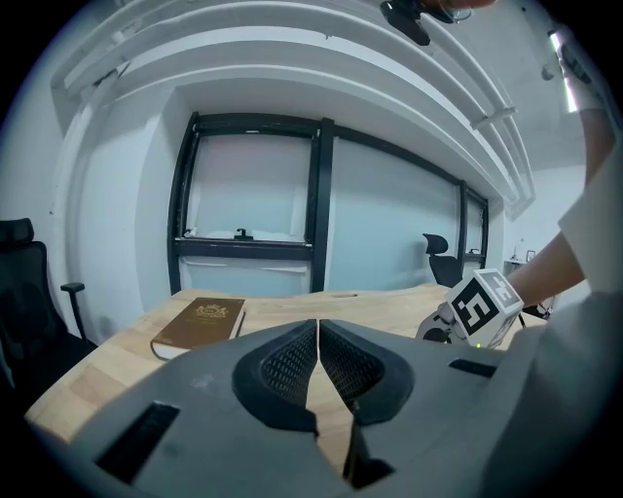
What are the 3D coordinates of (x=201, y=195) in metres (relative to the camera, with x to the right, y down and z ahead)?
(-0.677, -0.326, 0.736)

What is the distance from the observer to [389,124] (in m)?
0.709

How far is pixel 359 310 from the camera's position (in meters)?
0.461

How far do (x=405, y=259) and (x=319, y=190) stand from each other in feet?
2.901

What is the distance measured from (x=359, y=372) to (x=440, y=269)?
3.752 ft

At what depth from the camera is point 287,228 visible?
2.873 feet

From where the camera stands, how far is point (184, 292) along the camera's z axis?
0.448 m

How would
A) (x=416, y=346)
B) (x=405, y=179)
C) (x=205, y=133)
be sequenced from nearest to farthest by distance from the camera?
(x=416, y=346) < (x=205, y=133) < (x=405, y=179)

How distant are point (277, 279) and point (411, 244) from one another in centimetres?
107.4

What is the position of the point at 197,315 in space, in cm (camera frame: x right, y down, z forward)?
(-26.8, 15.4, 26.8)

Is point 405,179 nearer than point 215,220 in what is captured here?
No

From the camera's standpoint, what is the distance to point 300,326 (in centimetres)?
9.6

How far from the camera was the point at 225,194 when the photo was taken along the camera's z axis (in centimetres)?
76.8

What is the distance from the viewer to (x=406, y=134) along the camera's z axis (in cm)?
76.9

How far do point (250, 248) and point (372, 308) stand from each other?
2.193 feet

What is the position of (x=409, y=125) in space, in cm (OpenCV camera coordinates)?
(60.9, -78.7, 67.5)

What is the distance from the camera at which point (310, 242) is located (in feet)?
2.760

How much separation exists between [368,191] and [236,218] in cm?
88.6

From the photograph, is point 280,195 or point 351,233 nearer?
point 280,195

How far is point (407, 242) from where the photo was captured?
1081 millimetres

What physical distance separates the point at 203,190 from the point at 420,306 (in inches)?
49.16

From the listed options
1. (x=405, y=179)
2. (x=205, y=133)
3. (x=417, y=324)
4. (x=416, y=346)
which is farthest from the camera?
(x=405, y=179)
